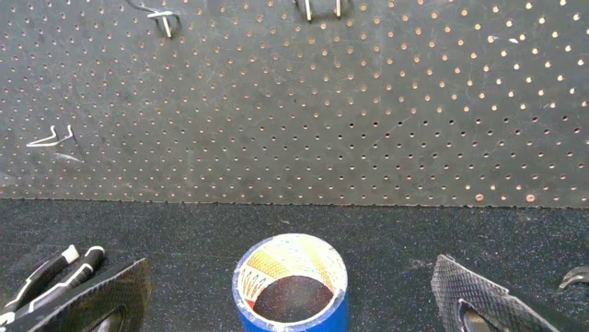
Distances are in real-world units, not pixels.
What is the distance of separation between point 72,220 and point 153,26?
0.942ft

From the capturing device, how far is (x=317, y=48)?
301 mm

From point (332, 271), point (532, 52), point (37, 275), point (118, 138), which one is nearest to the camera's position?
point (332, 271)

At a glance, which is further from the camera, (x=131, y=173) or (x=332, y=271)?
(x=131, y=173)

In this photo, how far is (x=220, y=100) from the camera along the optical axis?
13.66 inches

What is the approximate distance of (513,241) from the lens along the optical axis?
0.295 m

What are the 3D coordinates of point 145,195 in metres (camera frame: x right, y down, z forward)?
(-0.211, 0.039, 0.431)

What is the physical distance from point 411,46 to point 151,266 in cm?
34.6

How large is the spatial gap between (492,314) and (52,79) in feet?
1.607

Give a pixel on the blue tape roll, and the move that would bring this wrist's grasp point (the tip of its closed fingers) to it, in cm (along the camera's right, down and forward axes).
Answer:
(290, 283), offset (-0.3, 7.7, 18.4)

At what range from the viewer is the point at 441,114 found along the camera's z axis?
1.002 feet

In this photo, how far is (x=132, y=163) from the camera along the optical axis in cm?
41.2

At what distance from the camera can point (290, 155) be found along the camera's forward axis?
359mm

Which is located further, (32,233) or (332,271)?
(32,233)

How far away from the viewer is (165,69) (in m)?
0.345

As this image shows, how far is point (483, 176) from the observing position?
32.5 centimetres

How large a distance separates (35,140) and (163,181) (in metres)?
0.198

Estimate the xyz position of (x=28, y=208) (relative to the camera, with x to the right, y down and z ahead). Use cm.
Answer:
(-40.3, 6.1, 45.7)
